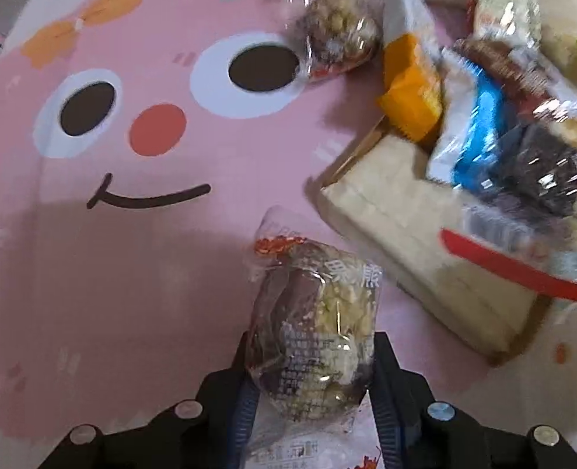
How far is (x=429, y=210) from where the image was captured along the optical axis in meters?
0.154

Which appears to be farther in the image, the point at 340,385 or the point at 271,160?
the point at 271,160

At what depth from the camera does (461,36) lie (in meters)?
0.203

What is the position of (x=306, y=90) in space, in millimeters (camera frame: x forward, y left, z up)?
(188, -9, 80)

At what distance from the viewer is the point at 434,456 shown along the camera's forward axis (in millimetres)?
62

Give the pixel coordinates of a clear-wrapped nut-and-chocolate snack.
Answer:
[311,342]

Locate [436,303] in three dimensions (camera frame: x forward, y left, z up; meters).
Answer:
(0.147, -0.065, -0.030)

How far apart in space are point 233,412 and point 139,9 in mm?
273

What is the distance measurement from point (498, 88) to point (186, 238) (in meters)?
0.177

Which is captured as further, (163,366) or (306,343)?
(163,366)

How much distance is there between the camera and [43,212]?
0.171 meters

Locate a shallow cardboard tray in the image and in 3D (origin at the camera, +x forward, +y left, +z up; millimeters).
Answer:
(416, 231), at (151, -56, 2)

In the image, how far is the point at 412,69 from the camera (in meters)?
0.140

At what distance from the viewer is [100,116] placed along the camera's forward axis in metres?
0.187

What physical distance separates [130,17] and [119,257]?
0.599 feet

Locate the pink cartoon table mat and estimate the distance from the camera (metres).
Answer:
(77,237), 0.166 metres

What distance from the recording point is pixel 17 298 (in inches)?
6.19

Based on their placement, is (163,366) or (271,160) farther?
(271,160)

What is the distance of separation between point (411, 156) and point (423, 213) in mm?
29

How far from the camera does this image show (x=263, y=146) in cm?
17.8
